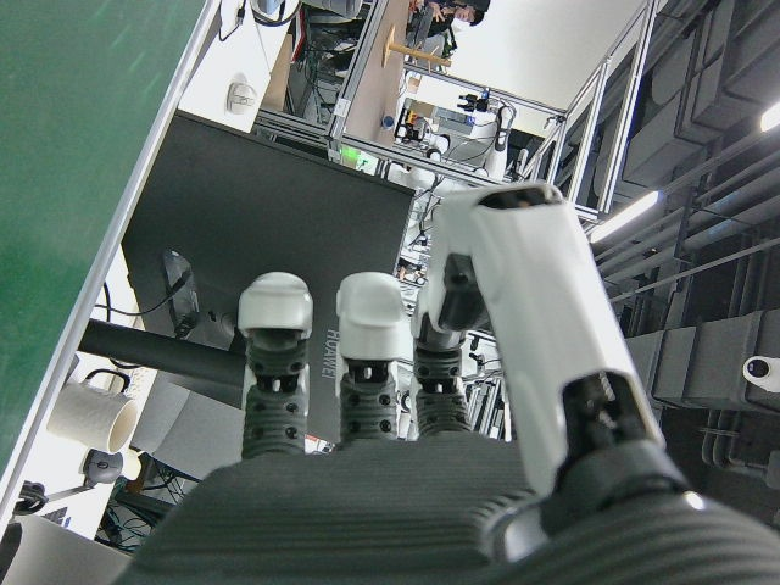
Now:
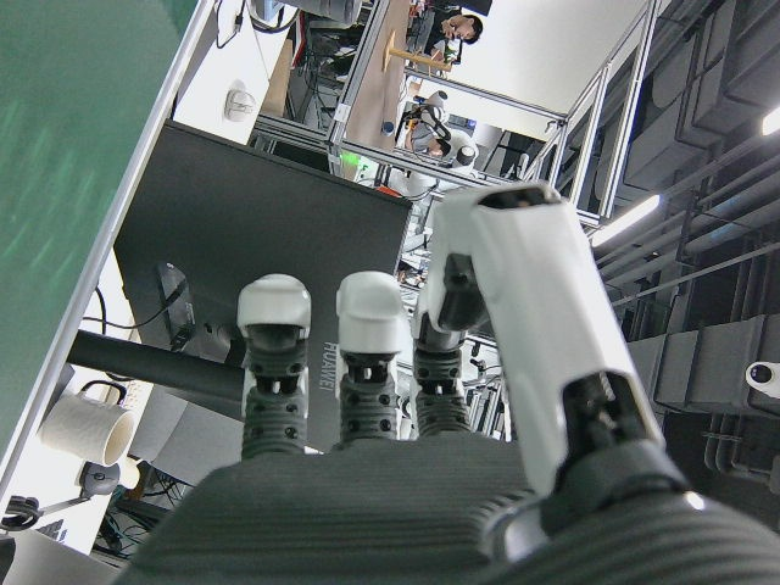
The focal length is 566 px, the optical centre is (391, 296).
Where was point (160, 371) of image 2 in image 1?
[163, 359]
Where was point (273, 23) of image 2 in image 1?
[275, 17]
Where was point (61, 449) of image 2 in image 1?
[66, 436]
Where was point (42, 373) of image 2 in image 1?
[61, 346]
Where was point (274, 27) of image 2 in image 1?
[276, 20]
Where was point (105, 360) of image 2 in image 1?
[109, 348]
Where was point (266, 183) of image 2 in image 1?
[271, 171]
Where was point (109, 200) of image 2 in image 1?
[125, 179]
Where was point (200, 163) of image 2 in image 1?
[206, 152]
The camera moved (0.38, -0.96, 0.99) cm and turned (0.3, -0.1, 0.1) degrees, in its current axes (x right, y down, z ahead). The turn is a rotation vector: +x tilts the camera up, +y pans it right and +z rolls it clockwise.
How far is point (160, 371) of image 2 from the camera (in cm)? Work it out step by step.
In image 1: (163, 359)
Lens distortion: small
Corrected for the turn = (163, 359) rotated by (-0.3, 0.1, -0.1) degrees = (164, 362)
Disparity in y = 362 − 371 = -9 px, too small to triangulate
Estimated depth ≈ 62.9 cm
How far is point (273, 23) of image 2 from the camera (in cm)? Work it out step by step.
In image 1: (275, 17)
Lens distortion: small
Corrected for the turn = (275, 17) rotated by (-0.3, 0.1, -0.1) degrees = (276, 21)
Disparity in x = 276 − 273 = 3 px, too small to triangulate
Estimated depth ≈ 115.6 cm
